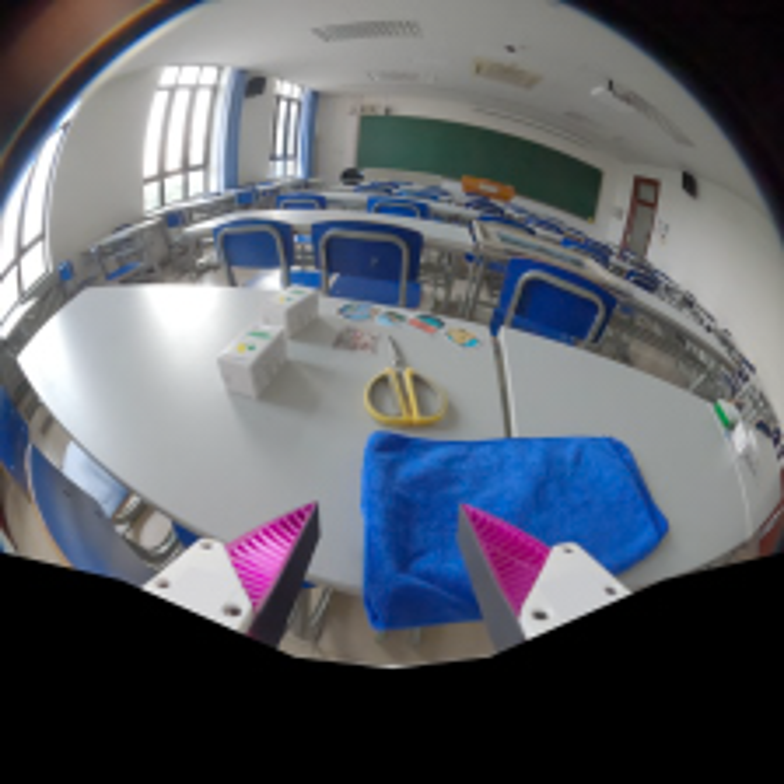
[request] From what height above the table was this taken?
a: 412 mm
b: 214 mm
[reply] b
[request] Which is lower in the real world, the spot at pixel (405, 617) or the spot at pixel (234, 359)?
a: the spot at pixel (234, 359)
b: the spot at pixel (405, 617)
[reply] b
